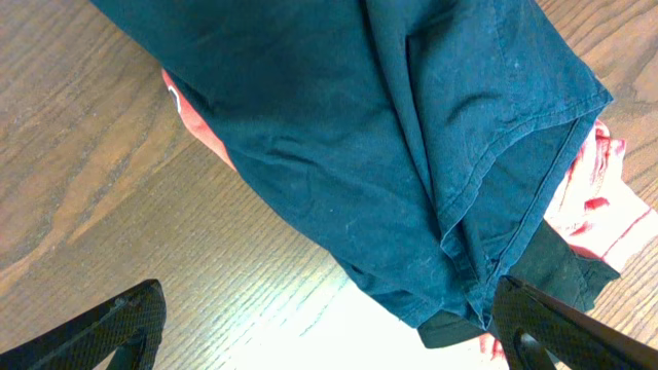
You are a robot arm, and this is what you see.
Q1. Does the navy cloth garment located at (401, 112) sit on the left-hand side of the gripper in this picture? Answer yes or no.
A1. no

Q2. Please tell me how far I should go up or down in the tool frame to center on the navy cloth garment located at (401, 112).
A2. 24 mm up

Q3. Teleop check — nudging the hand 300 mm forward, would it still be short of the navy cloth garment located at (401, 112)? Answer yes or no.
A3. no

